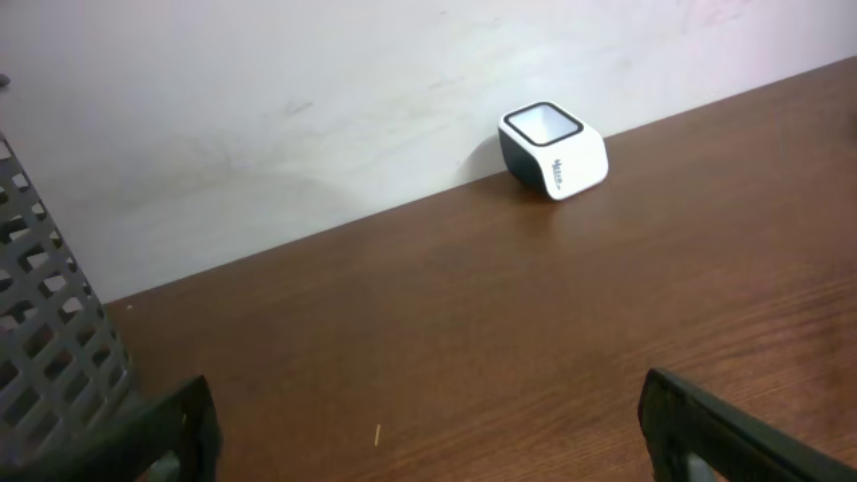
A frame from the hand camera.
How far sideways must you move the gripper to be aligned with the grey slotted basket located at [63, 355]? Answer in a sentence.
To line the gripper up with the grey slotted basket located at [63, 355], it needs to move 27.4 centimetres left.
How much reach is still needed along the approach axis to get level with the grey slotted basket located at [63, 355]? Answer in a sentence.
In the gripper's forward direction, the gap from the tips to the grey slotted basket located at [63, 355] measures 17.9 centimetres.
